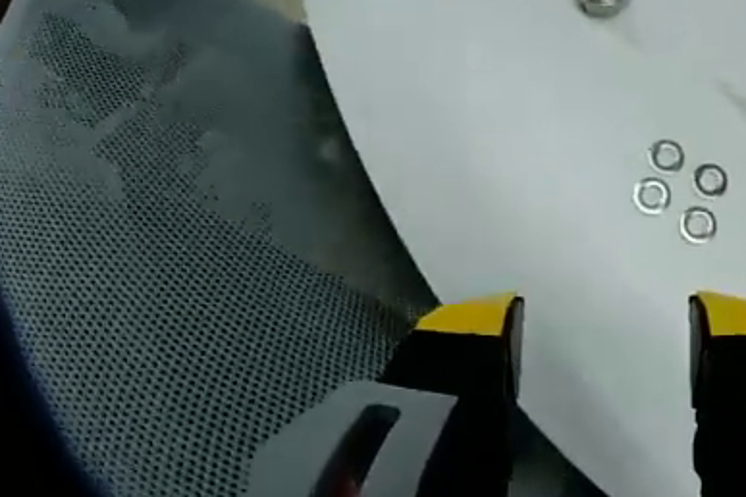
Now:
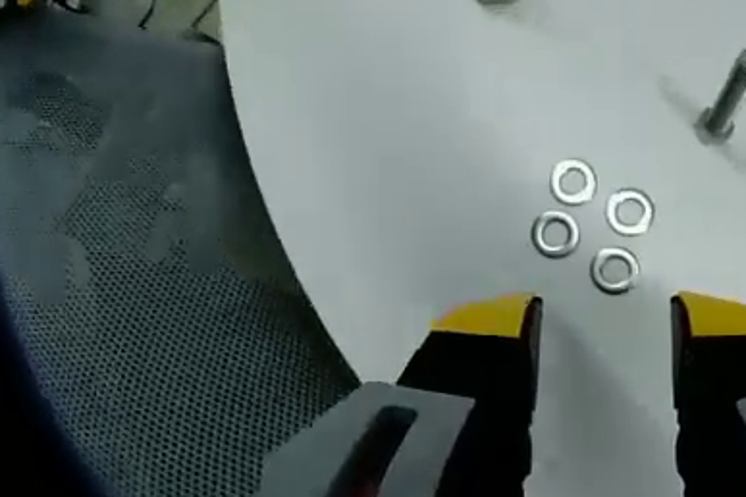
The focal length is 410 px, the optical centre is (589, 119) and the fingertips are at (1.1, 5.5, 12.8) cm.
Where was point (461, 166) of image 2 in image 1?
[571, 143]
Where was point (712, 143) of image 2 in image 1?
out of view
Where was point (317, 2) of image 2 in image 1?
out of view
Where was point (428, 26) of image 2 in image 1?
[536, 27]
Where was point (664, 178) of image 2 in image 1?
[733, 159]
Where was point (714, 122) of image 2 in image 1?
out of view
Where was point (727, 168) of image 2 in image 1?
out of view
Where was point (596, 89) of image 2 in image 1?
[680, 89]
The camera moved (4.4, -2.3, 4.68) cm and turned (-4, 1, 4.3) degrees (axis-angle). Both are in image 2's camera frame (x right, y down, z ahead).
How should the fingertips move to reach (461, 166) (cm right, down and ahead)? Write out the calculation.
Same point in image 1: (571, 143)
Lens distortion: small
Without the rotation = (571, 143) rotated by (4, -1, -4.3) degrees = (565, 116)
Shift in x = 565 - 461 = 104 px
Pixels from centre = 565 - 589 = -24 px
Depth = (focal length * move right - pixels from centre * move ahead) / shift = (410 * 4.4 - (-24) * 4.68) / 104 = (1804 - (-112.32)) / 104 = 1916.32 / 104 = 18.4 cm
Right of the camera ~ -6.0 cm
Down from the camera ~ 2.2 cm
From the fingertips = (right, down, depth) - fingertips = (-6.0, 2.2, 18.4) - (1.1, 5.5, 12.8) = (-7.1, -3.3, 5.6) cm
Is that point where the fingertips would close? no
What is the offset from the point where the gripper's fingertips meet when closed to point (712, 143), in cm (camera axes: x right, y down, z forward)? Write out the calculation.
Same point in image 1: out of view, so can't triangulate
Depth by eye ~ 17.2 cm
Right of the camera ~ 5.3 cm
Down from the camera ~ 1.1 cm
From the fingertips = (right, down, depth) - fingertips = (5.3, 1.1, 17.2) - (1.1, 5.5, 12.8) = (4.2, -4.4, 4.4) cm
Is that point where the fingertips would close? no
